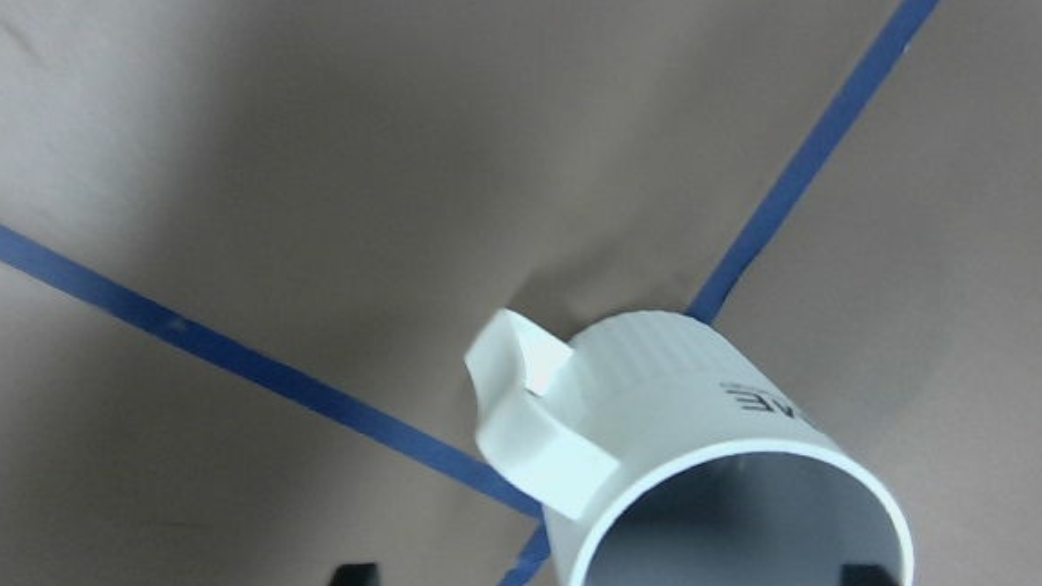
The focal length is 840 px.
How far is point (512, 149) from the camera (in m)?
0.252
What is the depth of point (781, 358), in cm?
28.6
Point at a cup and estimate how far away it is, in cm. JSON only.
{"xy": [741, 574], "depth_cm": 25.0}
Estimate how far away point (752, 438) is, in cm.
18.2
